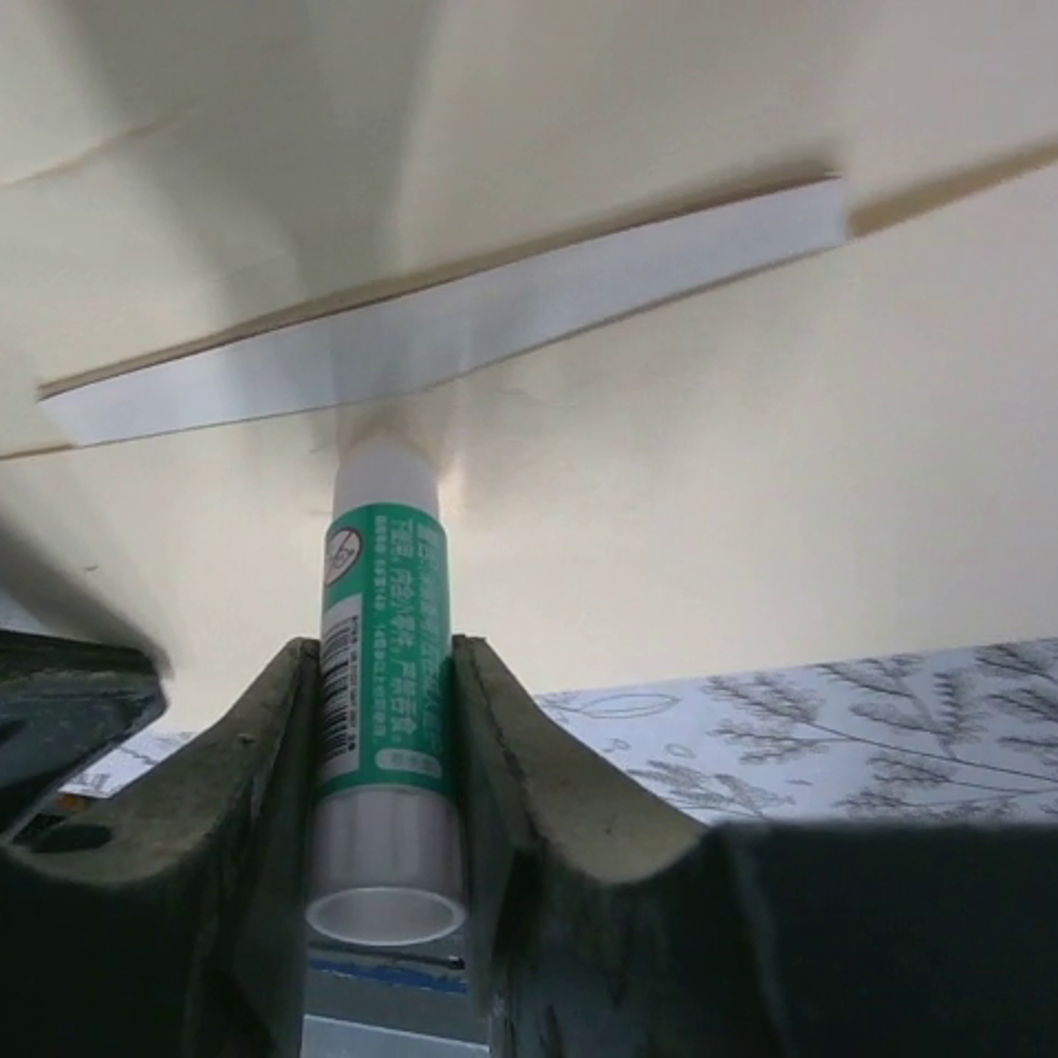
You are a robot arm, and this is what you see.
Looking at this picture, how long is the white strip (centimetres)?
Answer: About 12.9 cm
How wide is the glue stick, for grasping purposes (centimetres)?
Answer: About 1.7 cm
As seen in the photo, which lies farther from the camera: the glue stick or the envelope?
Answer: The envelope
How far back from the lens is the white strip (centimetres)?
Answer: About 14.6 cm
